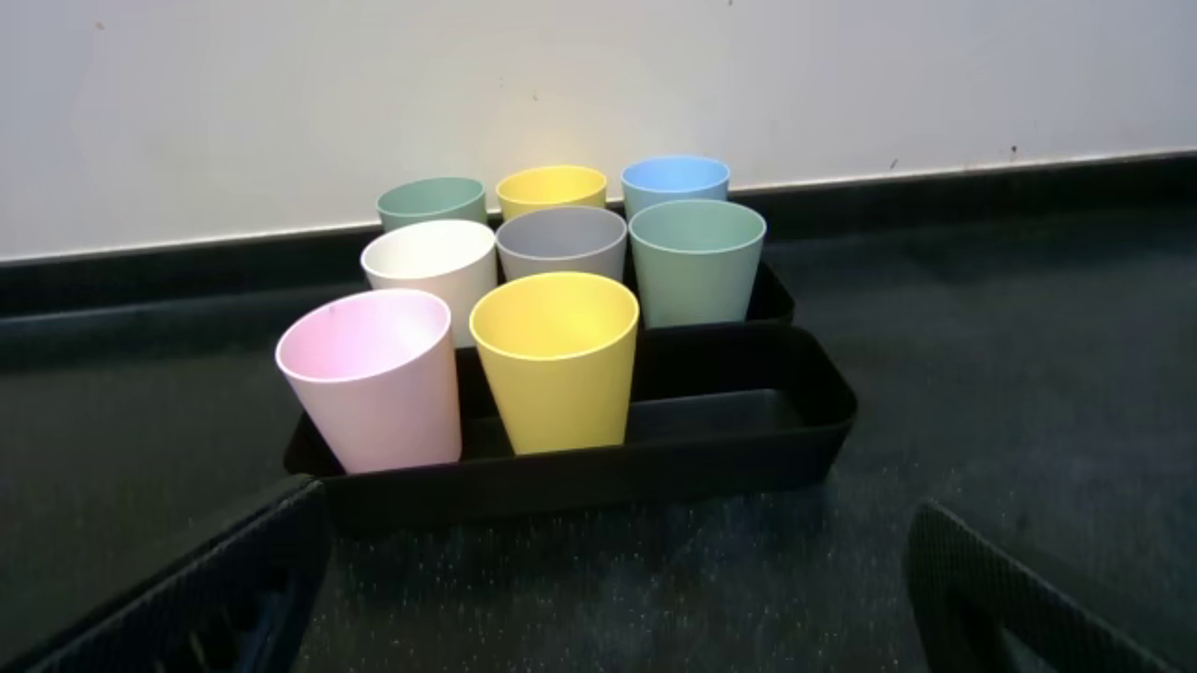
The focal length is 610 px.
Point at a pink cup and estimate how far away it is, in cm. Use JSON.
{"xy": [363, 356], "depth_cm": 29.1}
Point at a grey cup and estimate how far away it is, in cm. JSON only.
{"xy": [558, 240], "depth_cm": 36.9}
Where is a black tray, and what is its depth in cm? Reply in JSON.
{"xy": [741, 414], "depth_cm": 32.6}
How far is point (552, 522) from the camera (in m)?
0.285
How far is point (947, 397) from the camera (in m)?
0.333
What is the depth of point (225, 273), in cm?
50.3
